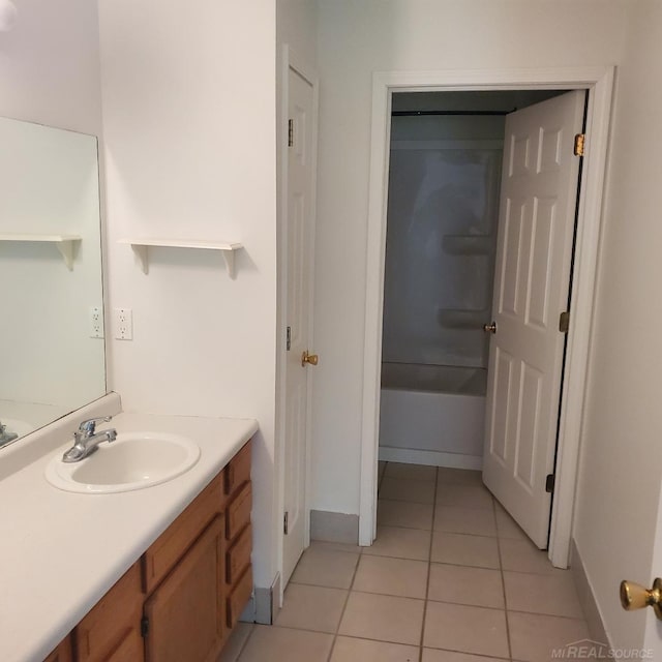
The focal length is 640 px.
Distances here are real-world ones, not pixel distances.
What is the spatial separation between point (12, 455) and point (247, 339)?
0.82 meters

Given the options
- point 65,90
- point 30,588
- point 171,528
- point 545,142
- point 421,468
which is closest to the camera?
point 30,588

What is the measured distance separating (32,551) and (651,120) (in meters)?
2.13

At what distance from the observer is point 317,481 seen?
3006 millimetres

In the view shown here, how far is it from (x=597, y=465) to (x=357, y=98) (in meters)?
1.77

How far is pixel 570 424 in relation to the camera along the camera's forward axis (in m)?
2.75

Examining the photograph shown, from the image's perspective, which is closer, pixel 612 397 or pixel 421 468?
pixel 612 397

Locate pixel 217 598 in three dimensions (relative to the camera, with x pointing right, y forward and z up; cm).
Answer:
(-36, 204, -85)

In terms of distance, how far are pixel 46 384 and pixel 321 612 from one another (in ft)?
4.37

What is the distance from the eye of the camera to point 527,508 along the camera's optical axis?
3.06 m

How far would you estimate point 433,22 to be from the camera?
2.60 metres

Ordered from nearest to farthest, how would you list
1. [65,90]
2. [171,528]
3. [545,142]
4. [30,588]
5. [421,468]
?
[30,588] → [171,528] → [65,90] → [545,142] → [421,468]

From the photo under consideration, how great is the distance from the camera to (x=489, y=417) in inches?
138

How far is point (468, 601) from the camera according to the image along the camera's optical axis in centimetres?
256

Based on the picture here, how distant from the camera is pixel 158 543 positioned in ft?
5.22

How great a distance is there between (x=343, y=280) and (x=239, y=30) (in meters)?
1.12

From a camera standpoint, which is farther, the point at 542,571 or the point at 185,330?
the point at 542,571

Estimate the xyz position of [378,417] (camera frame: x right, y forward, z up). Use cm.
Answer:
(21, 293, -39)

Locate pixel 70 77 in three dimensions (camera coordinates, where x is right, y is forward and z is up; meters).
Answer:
(-0.83, 2.05, 0.81)

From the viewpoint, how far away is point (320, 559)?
9.42 feet

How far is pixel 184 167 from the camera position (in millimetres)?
2201

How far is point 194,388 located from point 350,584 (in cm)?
108
